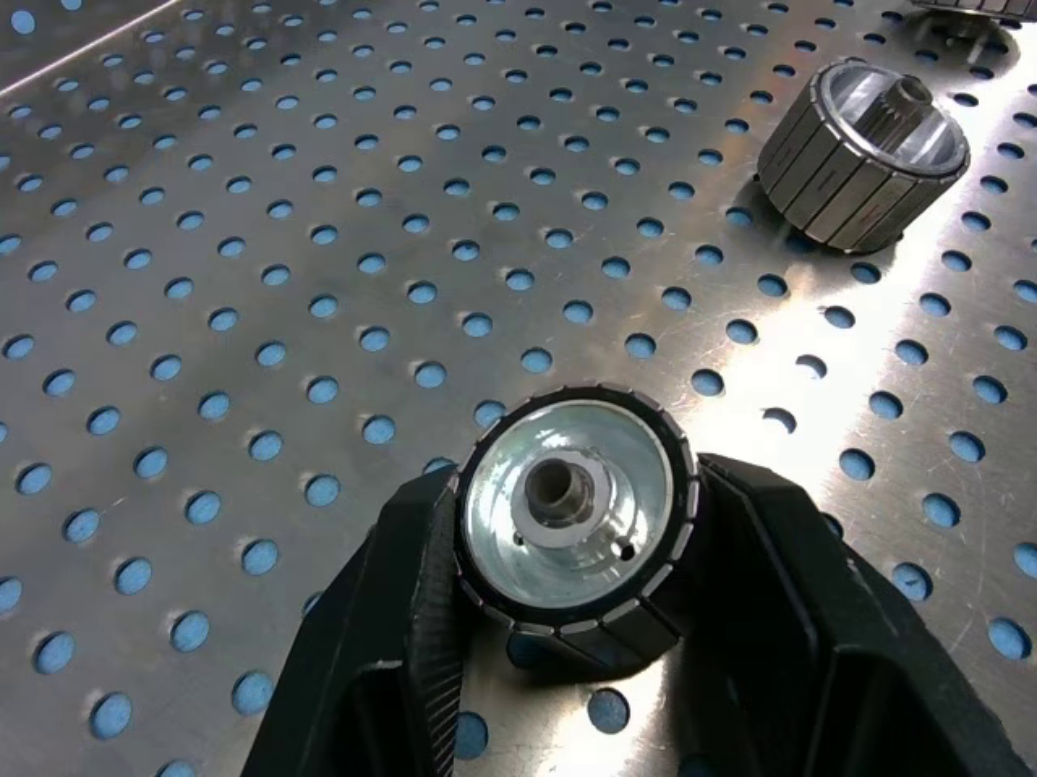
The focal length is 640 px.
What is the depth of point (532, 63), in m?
0.20
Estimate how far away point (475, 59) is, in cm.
20.2
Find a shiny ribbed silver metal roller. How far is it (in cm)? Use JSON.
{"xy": [862, 152], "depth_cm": 13.0}
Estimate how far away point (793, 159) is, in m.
0.14
